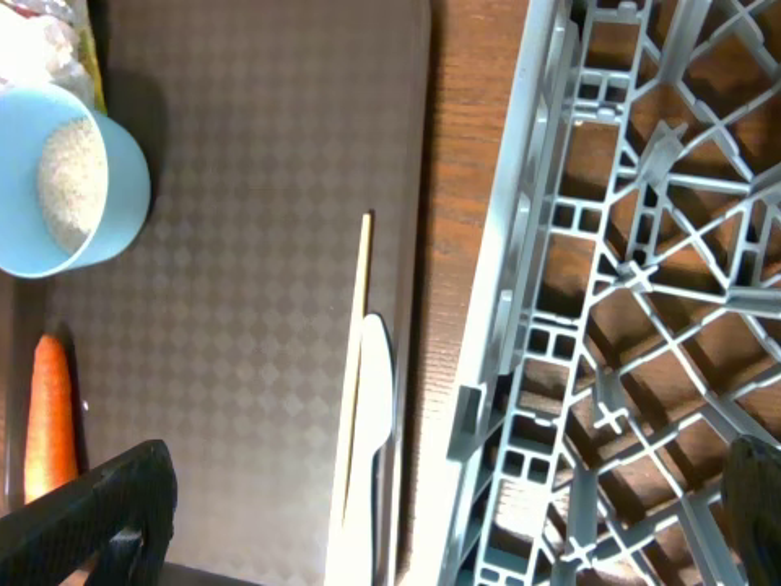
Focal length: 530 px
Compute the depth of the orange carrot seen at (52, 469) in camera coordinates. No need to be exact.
Around 355 millimeters
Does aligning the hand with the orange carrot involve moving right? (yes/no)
No
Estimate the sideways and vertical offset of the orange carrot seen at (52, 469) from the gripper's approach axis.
Left by 274 millimeters; down by 187 millimeters
